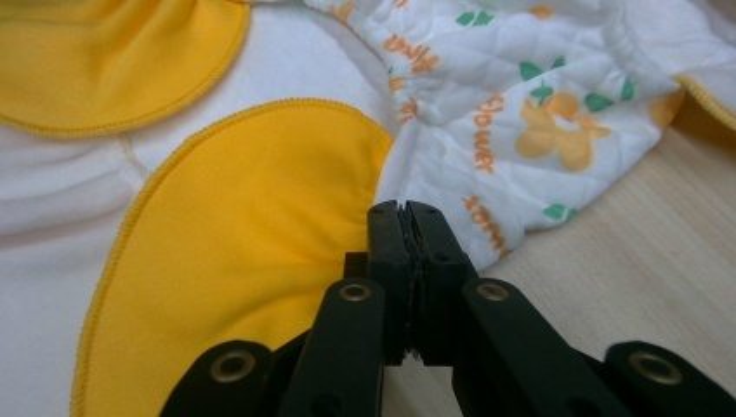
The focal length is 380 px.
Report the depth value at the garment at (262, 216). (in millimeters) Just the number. 94
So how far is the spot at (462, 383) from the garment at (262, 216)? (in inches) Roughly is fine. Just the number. 2
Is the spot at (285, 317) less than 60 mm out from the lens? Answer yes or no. No
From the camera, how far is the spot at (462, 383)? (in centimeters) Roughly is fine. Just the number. 7
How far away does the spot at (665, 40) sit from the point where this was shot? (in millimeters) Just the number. 128
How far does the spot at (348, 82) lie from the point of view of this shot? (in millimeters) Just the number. 123
